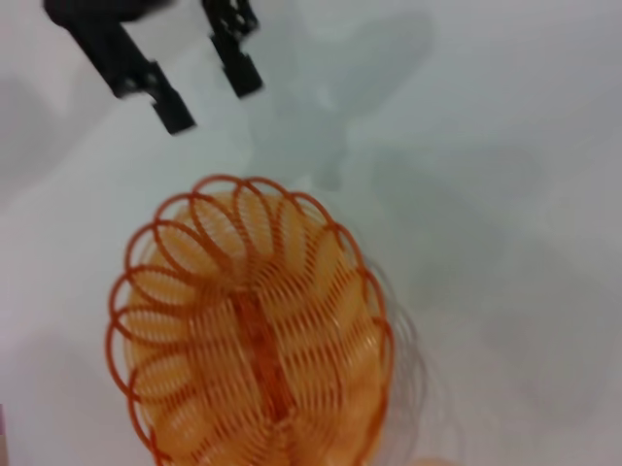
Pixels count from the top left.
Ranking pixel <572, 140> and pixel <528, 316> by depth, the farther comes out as pixel <572, 140>.
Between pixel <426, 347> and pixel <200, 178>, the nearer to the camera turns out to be pixel <426, 347>.
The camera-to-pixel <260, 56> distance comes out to 47.5 cm.
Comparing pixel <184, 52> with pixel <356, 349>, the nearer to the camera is pixel <356, 349>.
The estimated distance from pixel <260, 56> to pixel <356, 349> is 27.2 cm.
